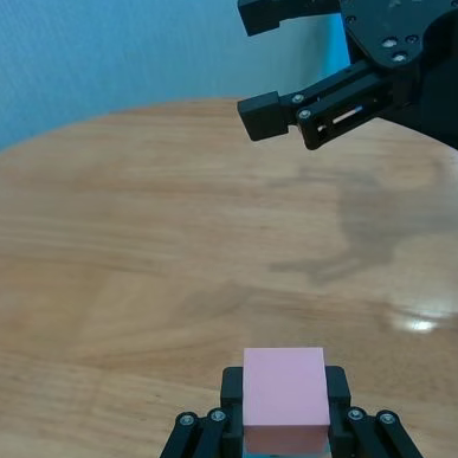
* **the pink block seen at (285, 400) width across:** 2.9cm
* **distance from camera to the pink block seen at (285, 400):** 15.9cm
